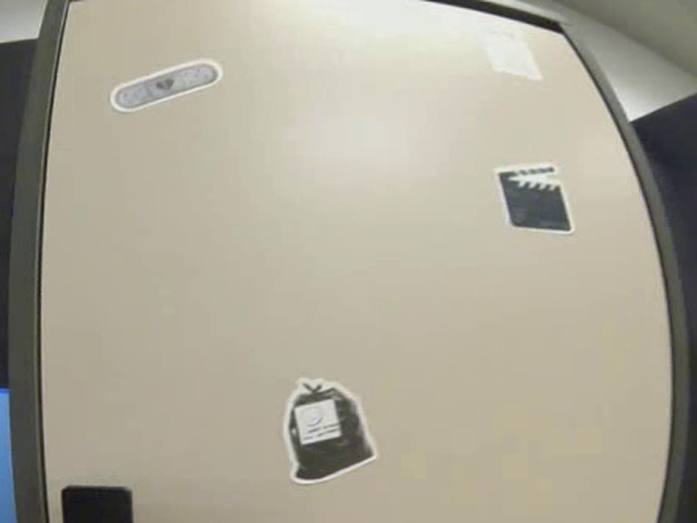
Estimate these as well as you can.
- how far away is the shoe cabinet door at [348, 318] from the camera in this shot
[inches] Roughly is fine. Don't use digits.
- Ten inches
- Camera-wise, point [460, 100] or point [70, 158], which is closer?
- Point [70, 158]
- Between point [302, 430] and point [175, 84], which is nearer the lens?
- Point [302, 430]
